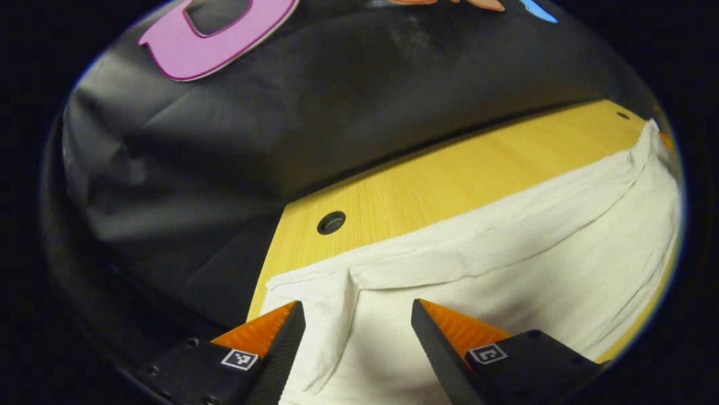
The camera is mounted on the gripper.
Estimate depth: the point at (444, 344). Answer: I'd say 8 centimeters.
How far back from the point at (401, 251) is the point at (478, 94) along the optical axis? Answer: Approximately 12 centimeters.
Find the depth of the point at (488, 92). Answer: It's roughly 36 centimeters from the lens.
Checking: how far is the point at (522, 143) from my camera right now? Answer: 31 centimeters, roughly.
